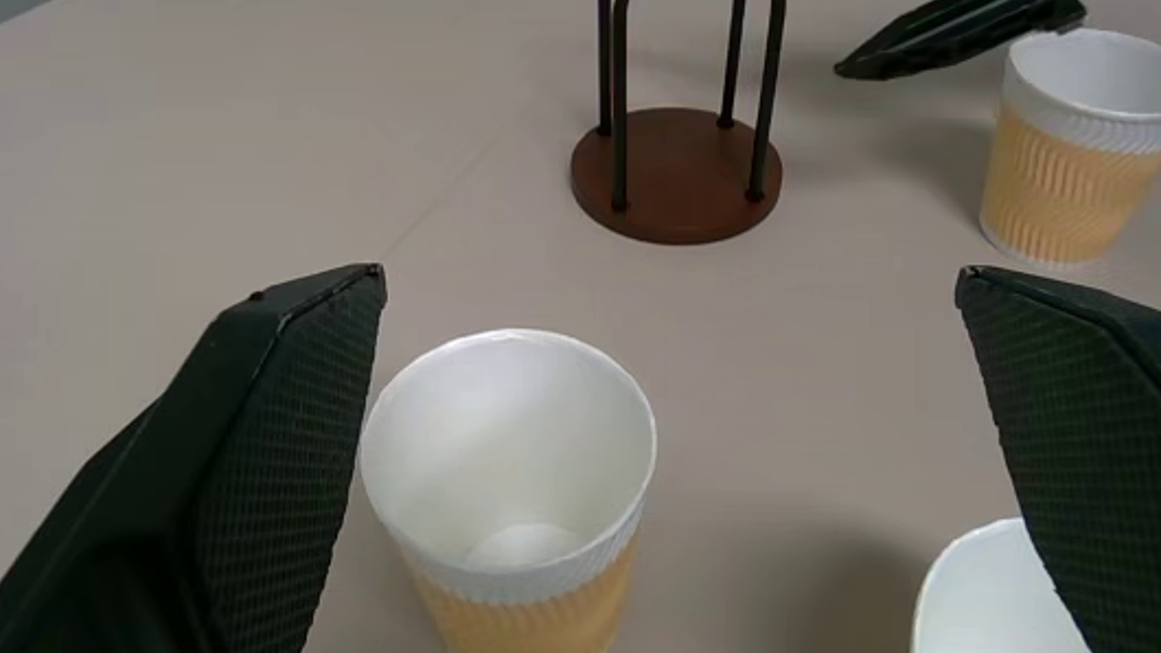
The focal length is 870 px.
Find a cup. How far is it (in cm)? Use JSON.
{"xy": [504, 459], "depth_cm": 24.6}
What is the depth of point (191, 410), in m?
0.066
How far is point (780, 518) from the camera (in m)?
0.275
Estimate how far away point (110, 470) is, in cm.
6.2
